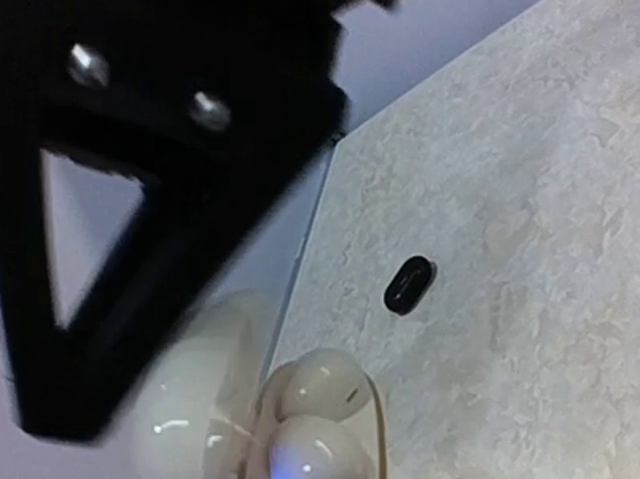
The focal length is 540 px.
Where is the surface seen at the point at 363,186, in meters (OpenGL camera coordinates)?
(0.067, 0.080, -0.823)

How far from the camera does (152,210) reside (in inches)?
3.88

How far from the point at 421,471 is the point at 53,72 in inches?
17.24

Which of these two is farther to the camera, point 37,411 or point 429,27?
point 429,27

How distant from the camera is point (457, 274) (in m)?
0.54

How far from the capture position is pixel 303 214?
944mm

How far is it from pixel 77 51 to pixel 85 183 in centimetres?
69.6

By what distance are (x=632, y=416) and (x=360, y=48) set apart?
2.503 ft

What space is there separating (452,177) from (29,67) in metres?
0.61

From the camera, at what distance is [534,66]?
2.041 ft

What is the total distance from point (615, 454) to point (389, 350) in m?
0.29

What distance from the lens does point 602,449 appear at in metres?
0.31

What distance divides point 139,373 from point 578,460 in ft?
1.11

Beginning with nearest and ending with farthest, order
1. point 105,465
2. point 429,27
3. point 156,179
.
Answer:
1. point 156,179
2. point 105,465
3. point 429,27

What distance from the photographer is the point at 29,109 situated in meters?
0.07

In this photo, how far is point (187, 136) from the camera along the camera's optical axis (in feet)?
0.29

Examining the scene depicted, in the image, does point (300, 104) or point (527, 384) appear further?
point (527, 384)

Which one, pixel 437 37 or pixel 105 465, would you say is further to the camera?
pixel 437 37

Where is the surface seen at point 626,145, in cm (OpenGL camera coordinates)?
(27.9, 8.6, -43.6)

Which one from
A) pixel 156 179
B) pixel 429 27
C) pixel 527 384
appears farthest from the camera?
pixel 429 27

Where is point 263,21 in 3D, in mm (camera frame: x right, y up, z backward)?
(-10, 39, -90)

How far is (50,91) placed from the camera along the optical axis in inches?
3.04

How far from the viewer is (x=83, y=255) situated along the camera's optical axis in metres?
0.67
